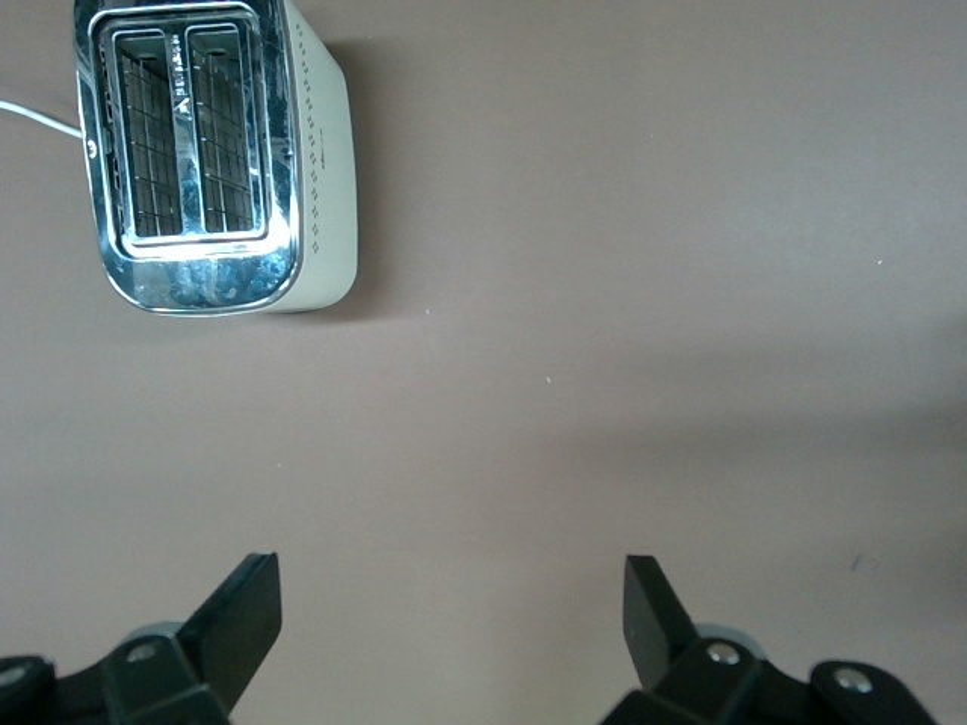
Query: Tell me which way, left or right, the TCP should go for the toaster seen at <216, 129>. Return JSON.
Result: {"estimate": "left"}
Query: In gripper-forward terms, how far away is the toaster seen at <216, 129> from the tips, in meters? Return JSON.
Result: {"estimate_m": 0.292}
